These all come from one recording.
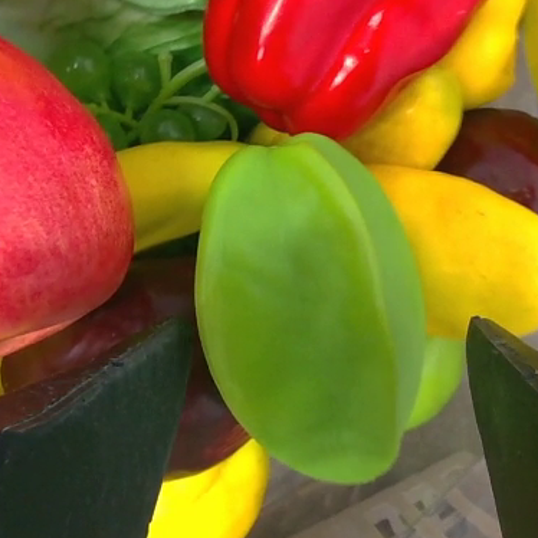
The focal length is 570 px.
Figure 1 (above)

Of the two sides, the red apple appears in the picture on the left.
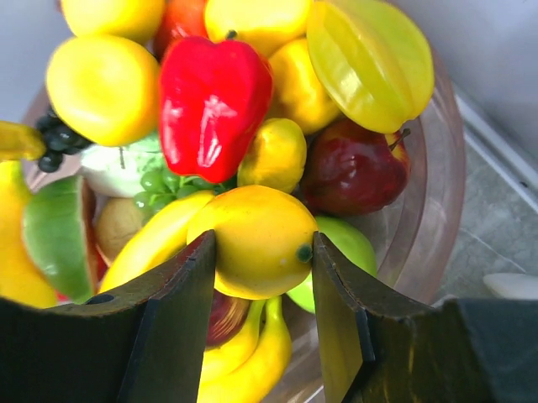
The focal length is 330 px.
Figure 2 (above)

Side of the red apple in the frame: right.
